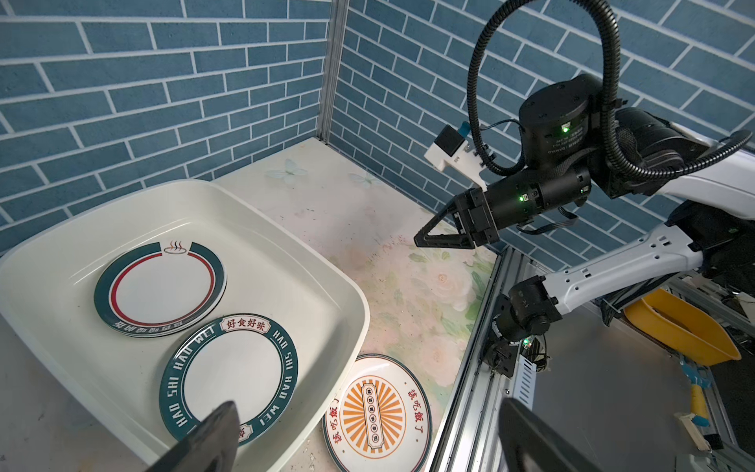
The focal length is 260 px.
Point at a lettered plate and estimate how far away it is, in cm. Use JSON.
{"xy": [237, 361], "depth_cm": 41.2}
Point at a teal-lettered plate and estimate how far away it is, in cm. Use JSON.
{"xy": [161, 287], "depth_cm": 44.8}
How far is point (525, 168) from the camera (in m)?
0.309
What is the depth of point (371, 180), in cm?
84.9
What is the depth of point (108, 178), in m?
0.492
